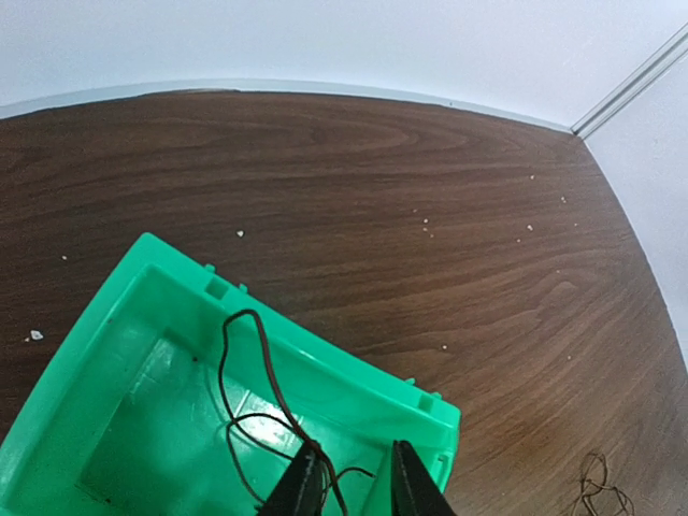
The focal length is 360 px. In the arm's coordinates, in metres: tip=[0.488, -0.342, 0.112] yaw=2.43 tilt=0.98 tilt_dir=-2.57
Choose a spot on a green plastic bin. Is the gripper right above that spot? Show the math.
Green plastic bin: pixel (118, 430)
Going straight down, the gripper lands at: (284, 450)
Offset right in the picture: about -0.088 m
Offset up in the picture: about -0.002 m
Picture right, in the arm's axes = (cos(yaw), sin(yaw)) = (cos(2.43), sin(2.43)) = (-0.757, 0.653)
Picture up, in the arm's axes = (-sin(yaw), cos(yaw)) = (-0.653, -0.757)
Move = offset right * picture right + offset up * picture up = -0.088 * (-0.757, 0.653) + (-0.002) * (-0.653, -0.757) = (0.068, -0.056) m
Goal = tip + move = (0.488, -0.342) + (0.068, -0.056) = (0.556, -0.398) m
Length of the move = sqrt(0.068^2 + (-0.056)^2) = 0.088 m
Lined up (within 0.02 m)? 0.088 >= 0.02, so no
